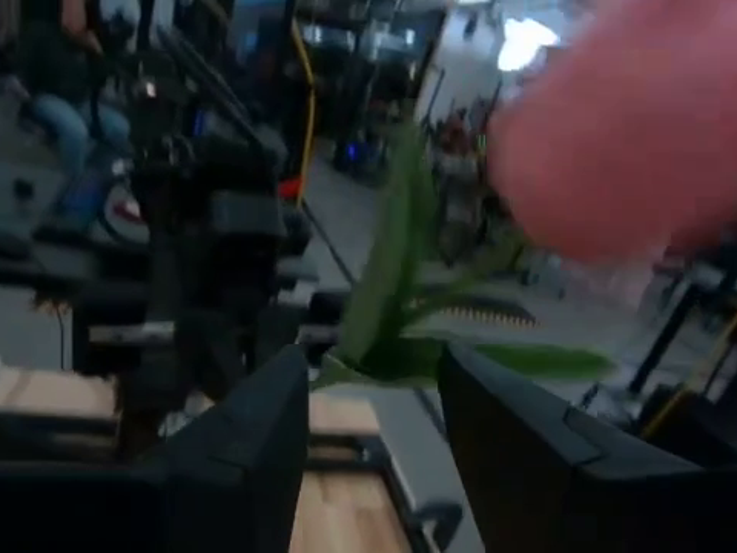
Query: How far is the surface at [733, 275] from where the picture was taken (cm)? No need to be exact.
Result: 244 centimeters
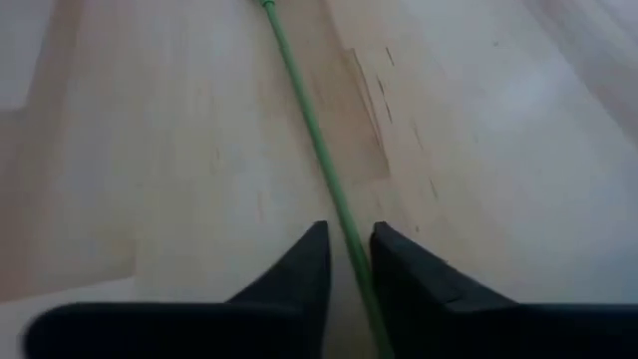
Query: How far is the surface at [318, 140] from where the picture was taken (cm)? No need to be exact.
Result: 11 centimeters
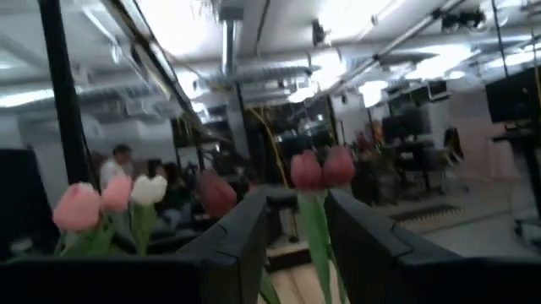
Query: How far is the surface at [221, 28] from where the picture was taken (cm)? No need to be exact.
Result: 363 centimeters
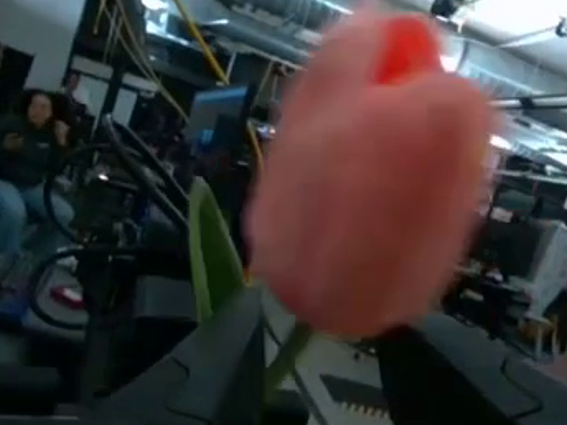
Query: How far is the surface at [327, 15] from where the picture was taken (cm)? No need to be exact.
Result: 448 centimeters
